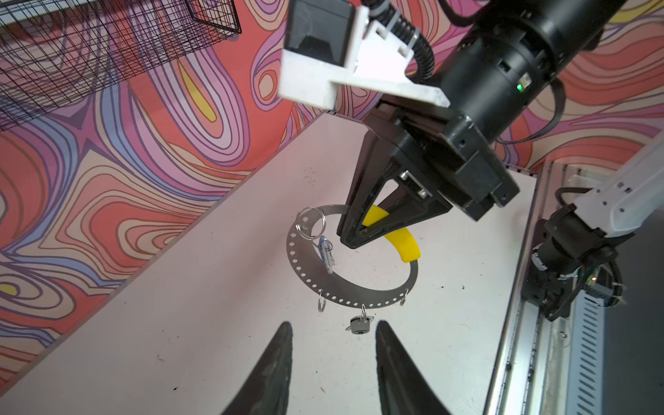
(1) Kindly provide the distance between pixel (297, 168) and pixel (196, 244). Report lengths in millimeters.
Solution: 341 mm.
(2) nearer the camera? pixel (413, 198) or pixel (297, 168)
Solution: Pixel (413, 198).
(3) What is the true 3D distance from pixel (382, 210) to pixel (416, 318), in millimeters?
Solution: 345 mm.
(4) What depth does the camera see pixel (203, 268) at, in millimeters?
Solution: 552 mm.
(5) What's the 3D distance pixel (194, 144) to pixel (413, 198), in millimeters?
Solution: 617 mm.
